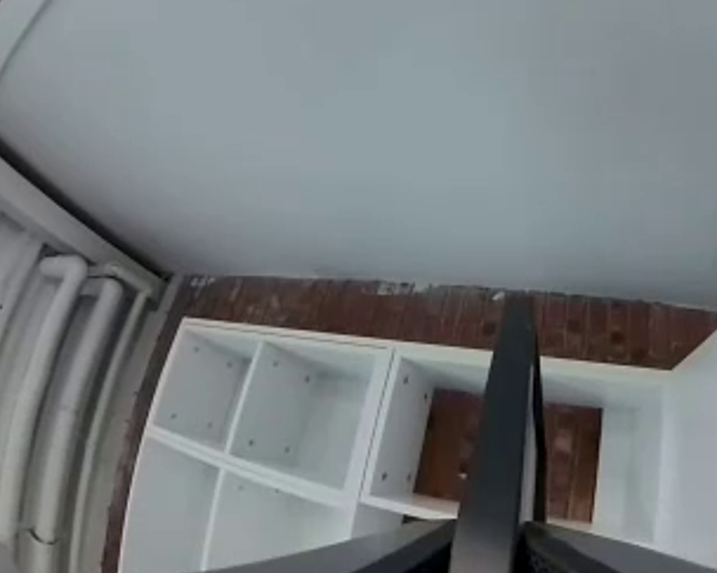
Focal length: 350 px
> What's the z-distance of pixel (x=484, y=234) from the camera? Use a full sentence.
In camera coordinates, pixel (x=484, y=234) has a depth of 81.4 centimetres.
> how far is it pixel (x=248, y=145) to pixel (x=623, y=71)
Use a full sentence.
Pixel (x=248, y=145) and pixel (x=623, y=71) sit about 73.5 centimetres from each other.
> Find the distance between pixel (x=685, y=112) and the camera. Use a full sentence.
Relative to the camera, pixel (x=685, y=112) sits at a depth of 36.4 centimetres.
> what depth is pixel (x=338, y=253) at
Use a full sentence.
Seen from the camera, pixel (x=338, y=253) lies at a depth of 113.4 centimetres.
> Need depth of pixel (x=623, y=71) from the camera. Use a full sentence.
Measured from the camera, pixel (x=623, y=71) is 37.7 centimetres away.
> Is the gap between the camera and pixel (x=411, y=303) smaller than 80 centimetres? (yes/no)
no
